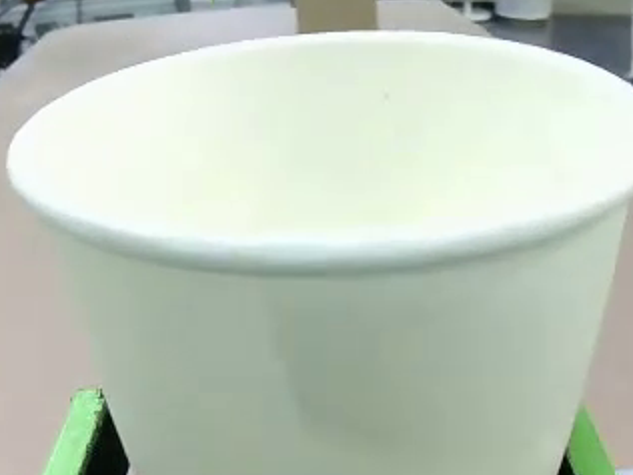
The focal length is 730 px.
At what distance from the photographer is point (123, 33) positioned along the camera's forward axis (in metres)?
0.974

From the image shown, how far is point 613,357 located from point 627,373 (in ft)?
0.039

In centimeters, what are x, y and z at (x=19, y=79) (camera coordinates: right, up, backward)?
(-34.5, 18.3, -78.7)

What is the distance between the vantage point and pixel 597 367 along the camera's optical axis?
293 millimetres

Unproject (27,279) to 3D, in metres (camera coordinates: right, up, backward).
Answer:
(-0.160, -0.024, -0.383)

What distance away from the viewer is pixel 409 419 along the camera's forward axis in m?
0.073

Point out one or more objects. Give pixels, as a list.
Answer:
- plain white paper cup [345, 321]

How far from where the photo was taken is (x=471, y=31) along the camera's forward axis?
0.866m

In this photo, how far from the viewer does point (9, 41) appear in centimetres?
222.8

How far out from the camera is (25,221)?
0.451 metres

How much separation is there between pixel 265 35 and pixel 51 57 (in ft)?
0.923

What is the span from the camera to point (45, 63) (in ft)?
2.814

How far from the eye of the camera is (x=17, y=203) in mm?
476
